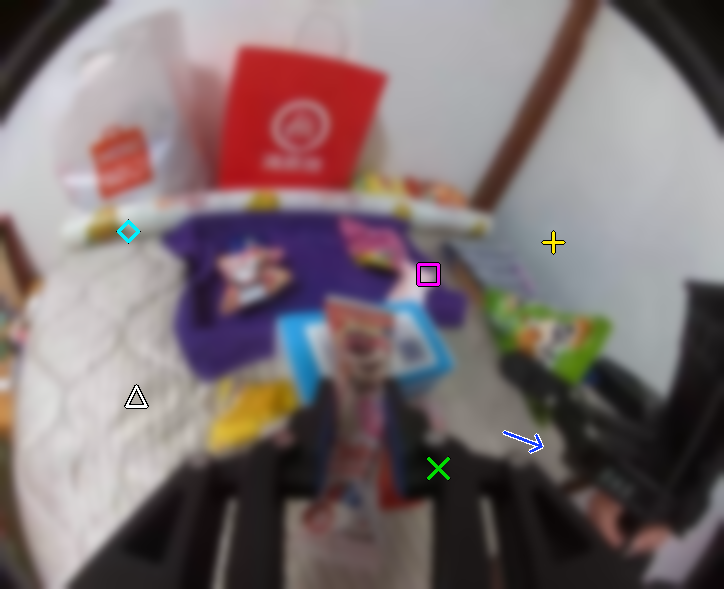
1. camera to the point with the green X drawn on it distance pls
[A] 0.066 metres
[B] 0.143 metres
A
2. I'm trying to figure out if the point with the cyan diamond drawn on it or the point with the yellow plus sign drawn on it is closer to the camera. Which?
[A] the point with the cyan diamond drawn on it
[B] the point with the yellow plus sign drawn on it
A
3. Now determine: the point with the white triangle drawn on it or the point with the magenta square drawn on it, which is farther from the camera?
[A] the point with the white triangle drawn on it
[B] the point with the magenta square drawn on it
B
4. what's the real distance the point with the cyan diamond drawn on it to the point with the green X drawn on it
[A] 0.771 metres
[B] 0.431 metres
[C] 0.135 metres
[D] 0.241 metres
B
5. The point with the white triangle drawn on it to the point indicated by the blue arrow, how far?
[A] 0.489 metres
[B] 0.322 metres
A
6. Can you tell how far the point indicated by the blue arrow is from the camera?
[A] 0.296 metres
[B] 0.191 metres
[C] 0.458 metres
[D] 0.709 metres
A
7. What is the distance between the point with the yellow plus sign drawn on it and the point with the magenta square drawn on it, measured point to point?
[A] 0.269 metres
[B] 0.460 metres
B
